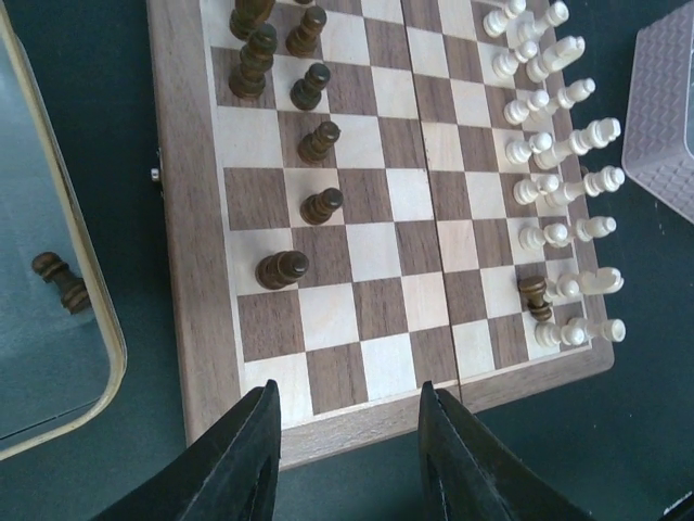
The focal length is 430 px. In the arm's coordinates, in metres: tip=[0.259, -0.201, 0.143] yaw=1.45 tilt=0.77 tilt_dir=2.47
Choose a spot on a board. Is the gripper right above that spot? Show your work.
Board: at (374, 250)
Spot straight below the gripper: (244, 377)
Offset right in the picture ≈ 0.066 m
Offset up in the picture ≈ 0.065 m
Picture right, in the arm's axes = (cos(yaw), sin(yaw)) = (cos(1.45), sin(1.45)) = (0.121, 0.993)
Picture up, in the arm's axes = (-sin(yaw), cos(yaw)) = (-0.993, 0.121)
Move = offset right · picture right + offset up · picture up = 0.066 · (0.121, 0.993) + 0.065 · (-0.993, 0.121) = (-0.057, 0.073) m
Target = tip + move = (0.259, -0.201) + (-0.057, 0.073) = (0.202, -0.128) m
Length of the move = √((-0.057)² + 0.073²) = 0.093 m
Lined up (within 0.02 m)? 0.093 ≥ 0.02, so no
